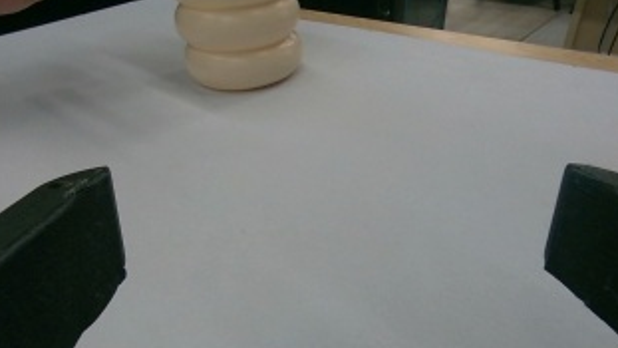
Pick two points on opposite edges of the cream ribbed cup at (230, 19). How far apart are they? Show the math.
Actual span ≈ 9.6 cm
Opposite edges: (176, 22), (299, 16)
Apparent span = sqrt((299 - 176)^2 + (22 - 16)^2) = 123 px
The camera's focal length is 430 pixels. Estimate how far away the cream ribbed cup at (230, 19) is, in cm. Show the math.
Distance = focal length * actual span / apparent span = 430 * 9.6 / 123 = 33.6 cm
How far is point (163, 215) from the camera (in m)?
0.230
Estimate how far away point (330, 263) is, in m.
0.194
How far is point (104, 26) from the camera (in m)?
0.557
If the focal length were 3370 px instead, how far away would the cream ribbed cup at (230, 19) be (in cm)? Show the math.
Distance = focal length * actual span / apparent span = 3370 * 9.6 / 123 = 263.0 cm
